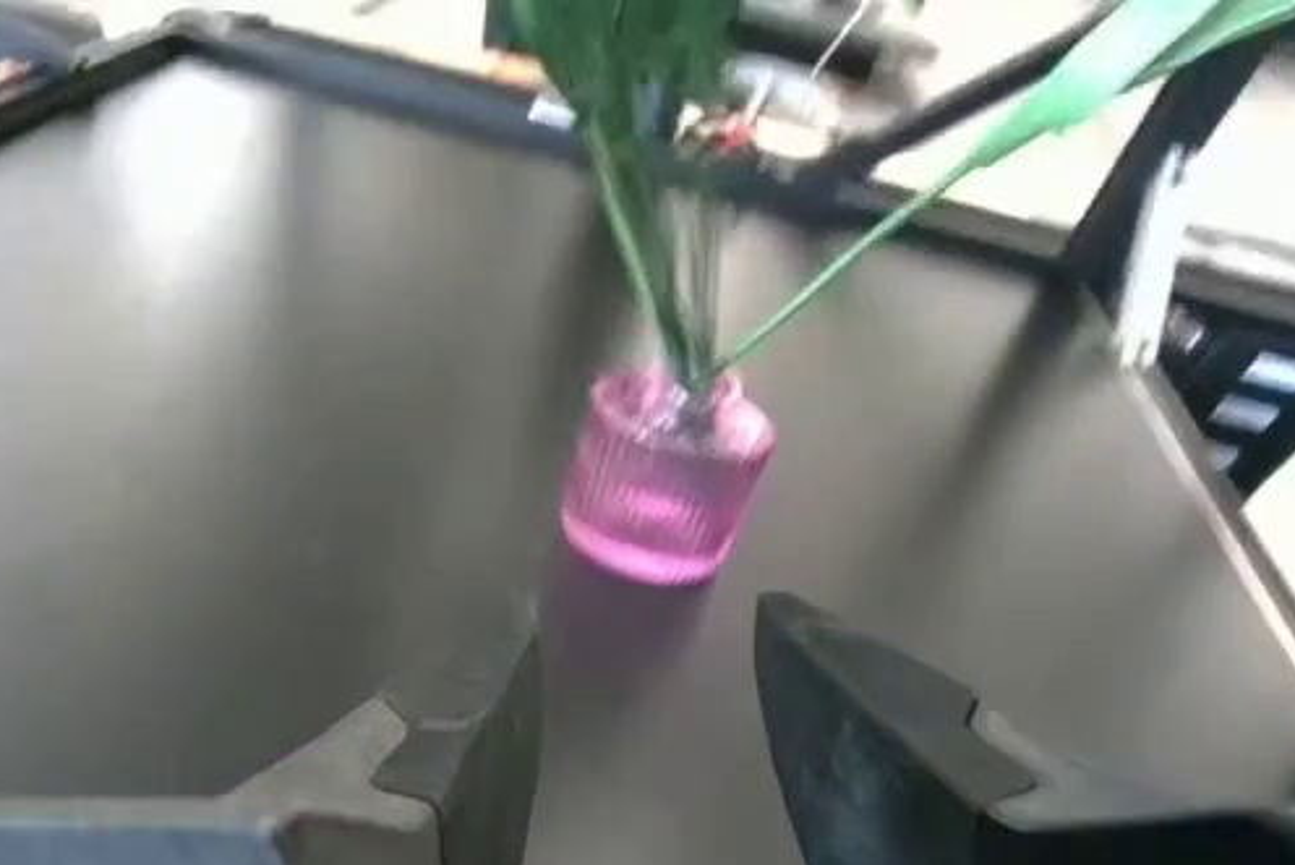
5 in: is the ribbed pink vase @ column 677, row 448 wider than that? no
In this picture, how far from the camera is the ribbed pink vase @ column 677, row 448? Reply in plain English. Measured from the camera, the ribbed pink vase @ column 677, row 448 is 11.3 in away.
